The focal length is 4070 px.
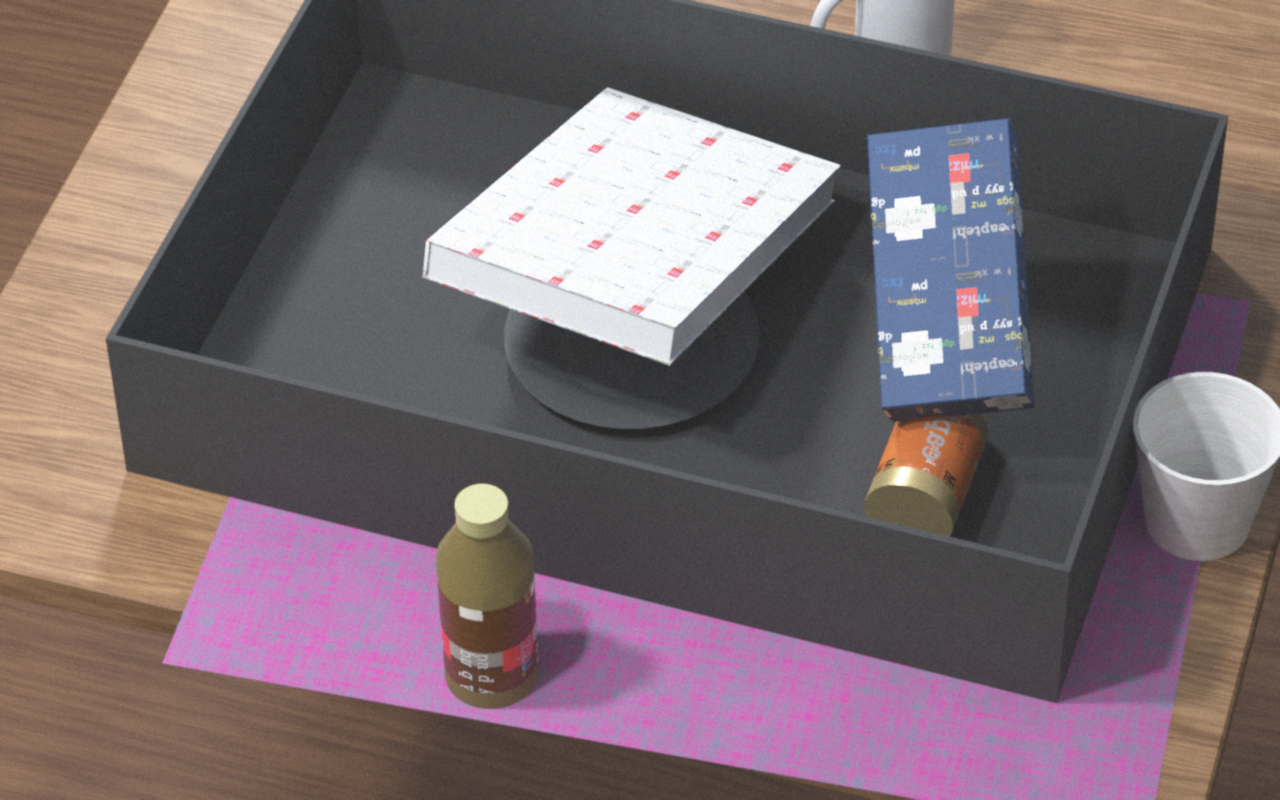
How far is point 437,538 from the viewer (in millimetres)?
2496

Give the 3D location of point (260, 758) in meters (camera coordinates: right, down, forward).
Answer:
(-0.314, 0.297, 3.370)

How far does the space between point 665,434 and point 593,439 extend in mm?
45

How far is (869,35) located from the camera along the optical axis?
2.731 meters

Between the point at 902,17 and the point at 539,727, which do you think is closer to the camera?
the point at 539,727

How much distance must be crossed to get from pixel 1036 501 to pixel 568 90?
464 millimetres

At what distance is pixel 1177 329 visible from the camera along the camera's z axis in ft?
8.472

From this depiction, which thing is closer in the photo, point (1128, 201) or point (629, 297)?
point (629, 297)

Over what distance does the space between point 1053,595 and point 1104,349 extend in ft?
0.998

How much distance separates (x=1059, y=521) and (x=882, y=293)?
17.9cm

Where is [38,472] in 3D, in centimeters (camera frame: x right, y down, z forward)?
(-37.7, 4.5, 255.1)

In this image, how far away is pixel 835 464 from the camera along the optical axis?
2542 millimetres

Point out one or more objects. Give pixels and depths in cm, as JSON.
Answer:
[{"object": "bottle", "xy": [927, 472], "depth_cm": 246.3}]

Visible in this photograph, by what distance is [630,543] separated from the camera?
243.8cm

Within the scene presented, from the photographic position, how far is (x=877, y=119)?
2.680 m

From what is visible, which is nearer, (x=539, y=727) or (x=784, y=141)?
(x=539, y=727)

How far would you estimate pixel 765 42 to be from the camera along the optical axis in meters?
2.663

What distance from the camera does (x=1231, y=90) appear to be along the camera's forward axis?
277.5cm
